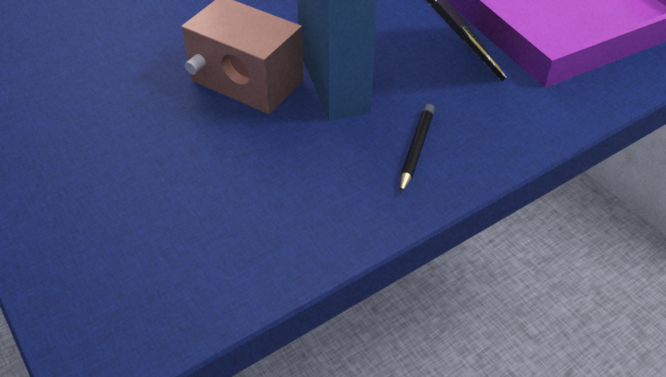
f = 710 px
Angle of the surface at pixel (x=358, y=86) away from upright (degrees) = 0
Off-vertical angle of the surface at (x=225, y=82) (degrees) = 0
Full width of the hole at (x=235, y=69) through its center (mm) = 24
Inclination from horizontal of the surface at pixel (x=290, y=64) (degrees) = 90
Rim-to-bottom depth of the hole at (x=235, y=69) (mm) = 9
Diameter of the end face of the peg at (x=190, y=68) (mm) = 10
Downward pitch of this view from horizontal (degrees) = 48
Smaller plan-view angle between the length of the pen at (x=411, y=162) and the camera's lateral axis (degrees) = 72
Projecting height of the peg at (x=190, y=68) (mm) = 11
